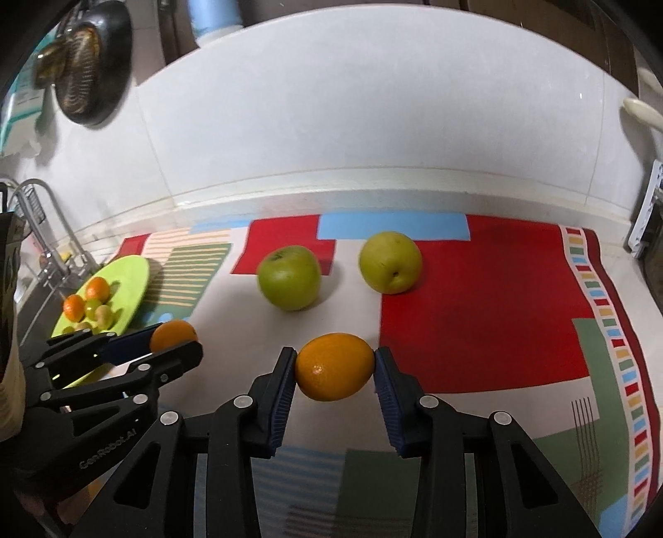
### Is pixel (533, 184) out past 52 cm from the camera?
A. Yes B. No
B. No

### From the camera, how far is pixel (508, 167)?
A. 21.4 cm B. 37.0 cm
A. 21.4 cm

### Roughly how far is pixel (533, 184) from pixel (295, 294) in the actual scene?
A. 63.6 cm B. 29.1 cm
B. 29.1 cm

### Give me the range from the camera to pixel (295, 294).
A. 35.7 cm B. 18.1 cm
B. 18.1 cm

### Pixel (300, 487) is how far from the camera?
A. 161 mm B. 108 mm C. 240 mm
B. 108 mm

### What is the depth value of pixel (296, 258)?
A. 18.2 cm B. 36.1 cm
A. 18.2 cm

